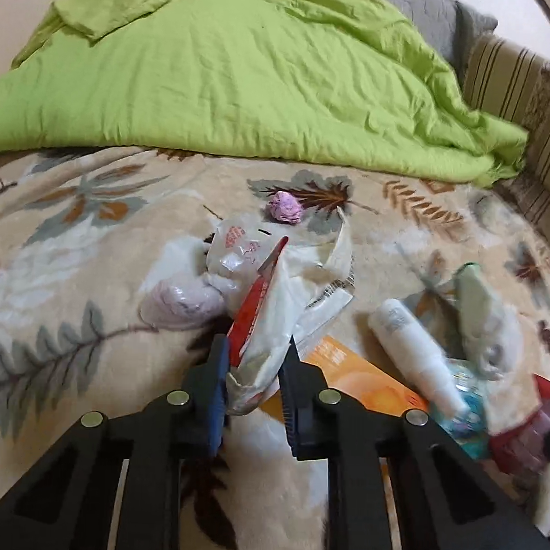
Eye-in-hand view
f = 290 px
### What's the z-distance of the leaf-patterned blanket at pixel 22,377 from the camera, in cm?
Roughly 12.1 cm from the viewpoint.

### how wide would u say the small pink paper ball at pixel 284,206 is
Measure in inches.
Maybe 1.3 in.

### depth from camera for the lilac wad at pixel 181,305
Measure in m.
It's roughly 0.144 m from the lens.

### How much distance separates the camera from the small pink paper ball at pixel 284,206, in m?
0.259 m, roughly.

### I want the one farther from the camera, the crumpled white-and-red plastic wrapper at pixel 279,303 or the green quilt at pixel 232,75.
I think the green quilt.

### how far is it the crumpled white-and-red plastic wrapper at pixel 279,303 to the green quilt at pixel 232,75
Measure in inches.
About 14.2 in.

